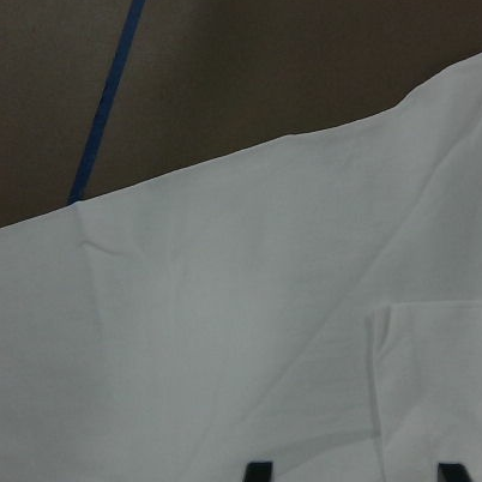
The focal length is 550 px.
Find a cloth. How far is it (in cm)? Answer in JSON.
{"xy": [166, 329], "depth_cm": 30.5}
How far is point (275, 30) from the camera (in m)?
0.344
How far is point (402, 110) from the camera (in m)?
0.307
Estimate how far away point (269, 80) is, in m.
0.335
